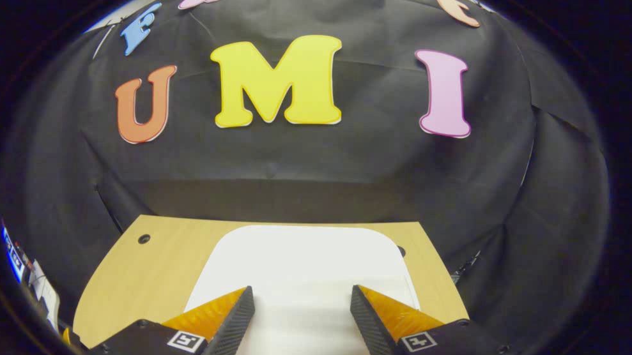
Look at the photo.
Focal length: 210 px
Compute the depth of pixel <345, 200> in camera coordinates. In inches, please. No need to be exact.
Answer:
About 25 in
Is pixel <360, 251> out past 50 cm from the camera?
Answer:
No
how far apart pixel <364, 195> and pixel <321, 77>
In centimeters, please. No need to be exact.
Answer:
About 41 cm
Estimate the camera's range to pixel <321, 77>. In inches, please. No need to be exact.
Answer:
About 19 in
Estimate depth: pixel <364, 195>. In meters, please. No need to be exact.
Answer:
About 0.63 m
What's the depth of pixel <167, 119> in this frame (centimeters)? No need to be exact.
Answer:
About 50 cm
